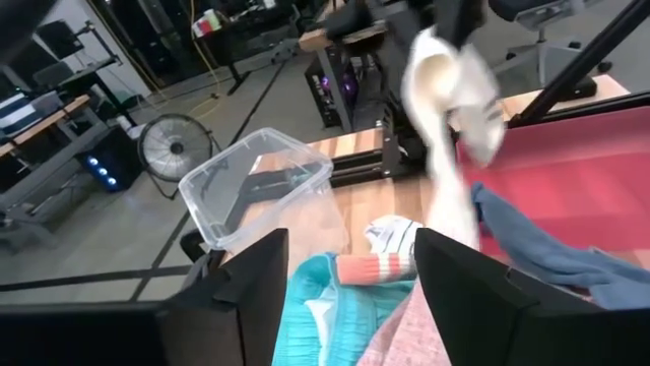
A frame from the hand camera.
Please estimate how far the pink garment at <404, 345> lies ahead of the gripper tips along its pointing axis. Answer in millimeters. 116
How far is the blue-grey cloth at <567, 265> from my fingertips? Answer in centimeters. 31.6
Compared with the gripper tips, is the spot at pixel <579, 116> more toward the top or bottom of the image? top
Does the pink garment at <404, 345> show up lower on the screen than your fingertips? yes
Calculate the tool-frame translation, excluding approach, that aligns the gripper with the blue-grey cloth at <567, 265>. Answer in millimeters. right: 226, down: 128
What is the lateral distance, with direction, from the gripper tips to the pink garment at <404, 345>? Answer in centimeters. right: 5.5
